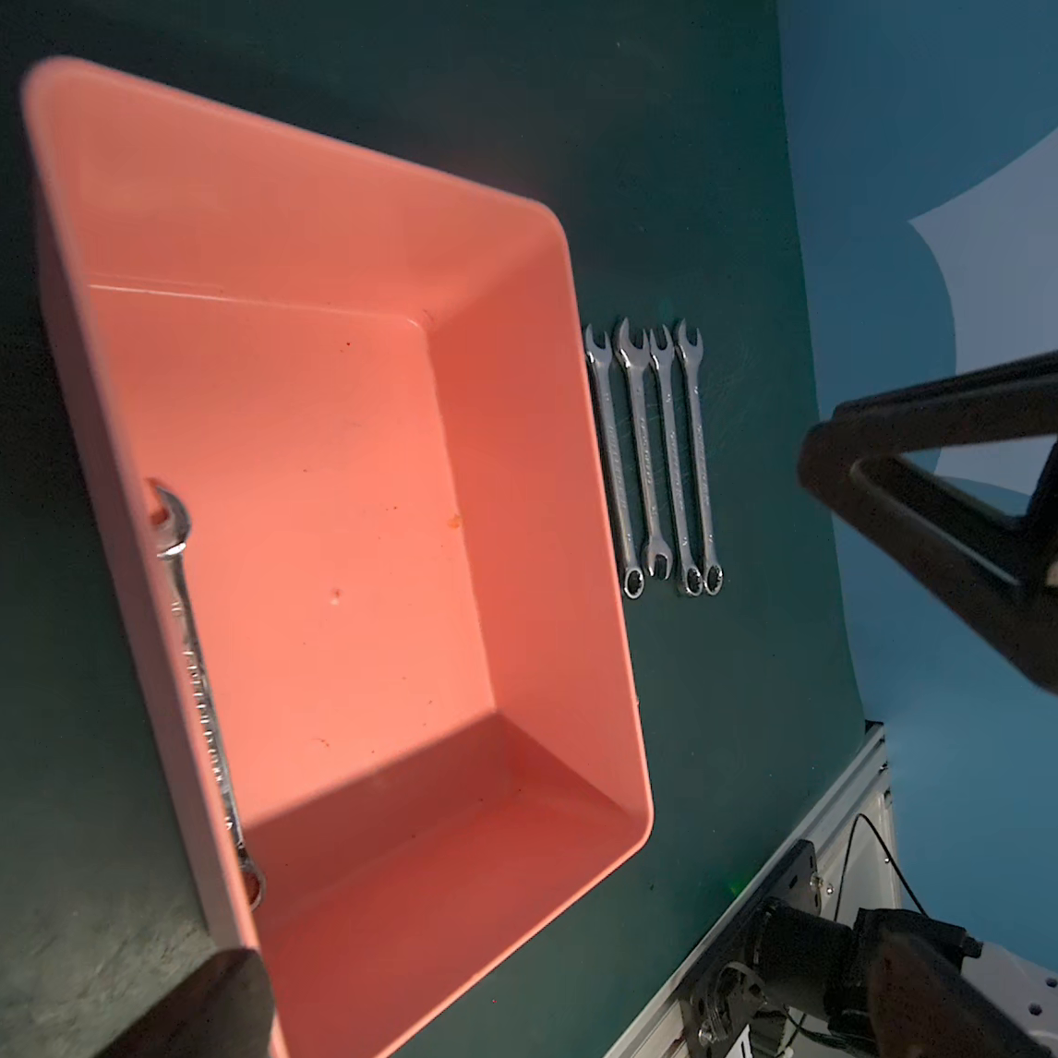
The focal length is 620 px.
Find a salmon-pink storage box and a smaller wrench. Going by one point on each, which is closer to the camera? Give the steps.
Salmon-pink storage box: pixel (311, 313), depth ≈ 24.0 cm
Smaller wrench: pixel (687, 348), depth ≈ 41.4 cm
Comparison: 24.0 < 41.4
Answer: salmon-pink storage box
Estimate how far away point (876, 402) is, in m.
0.166
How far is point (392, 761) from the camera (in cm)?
26.4
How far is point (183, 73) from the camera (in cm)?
21.0
